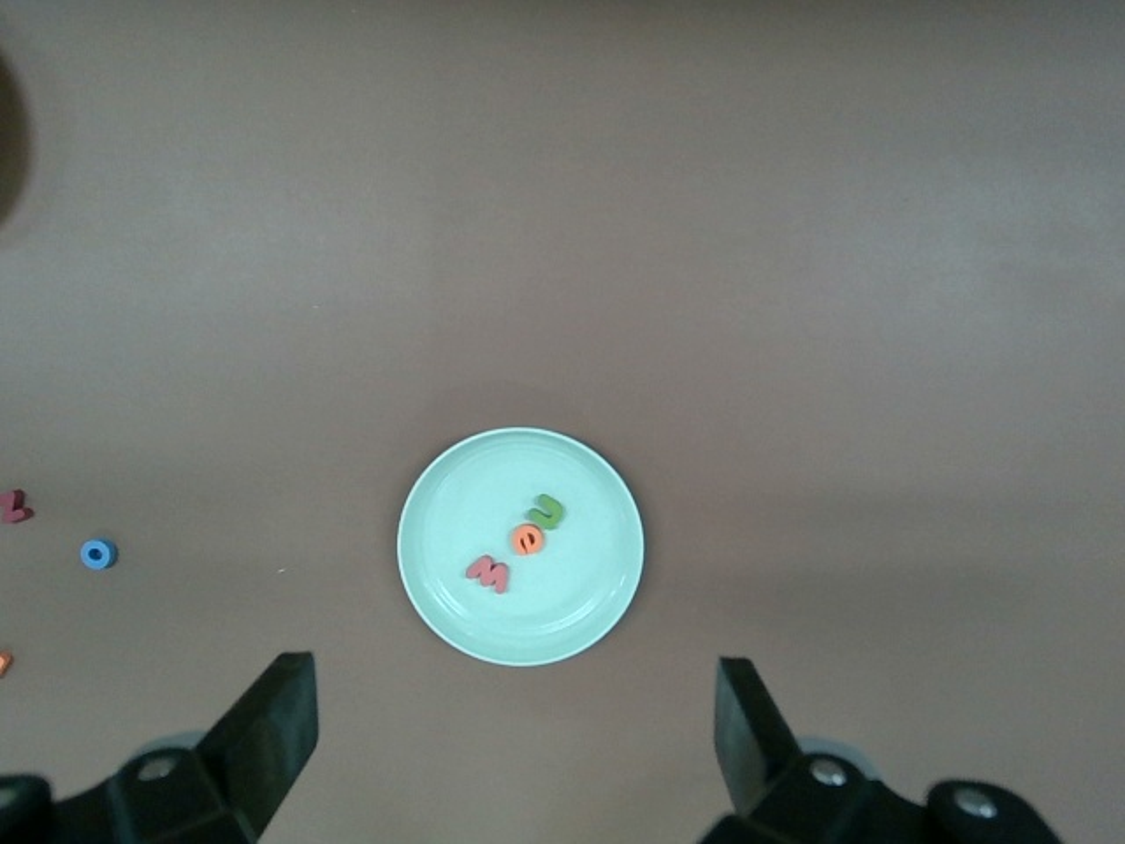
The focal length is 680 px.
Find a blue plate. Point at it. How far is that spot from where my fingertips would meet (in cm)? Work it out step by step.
Where the fingertips would meet: at (522, 672), depth ≈ 16.4 cm
Blue plate: at (572, 589), depth ≈ 57.2 cm
Forward = object depth - fingertip depth = 57.2 - 16.4 = 40.8 cm
Right of the fingertips ≈ 1.5 cm
Down from the fingertips ≈ 7.9 cm
Total distance = √(forward² + right² + down²) = √(40.8² + 1.5² + 7.9²) = 41.6 cm
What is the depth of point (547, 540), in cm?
56.8
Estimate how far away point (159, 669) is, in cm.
58.5
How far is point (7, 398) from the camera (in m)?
0.557
